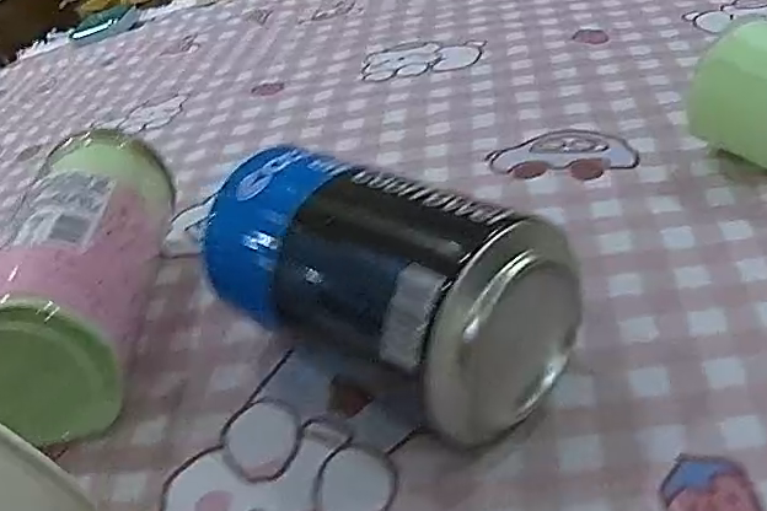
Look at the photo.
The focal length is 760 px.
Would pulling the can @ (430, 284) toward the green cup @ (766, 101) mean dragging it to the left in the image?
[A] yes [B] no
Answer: [B] no
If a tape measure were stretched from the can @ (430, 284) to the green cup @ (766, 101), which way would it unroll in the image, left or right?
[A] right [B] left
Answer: [A] right
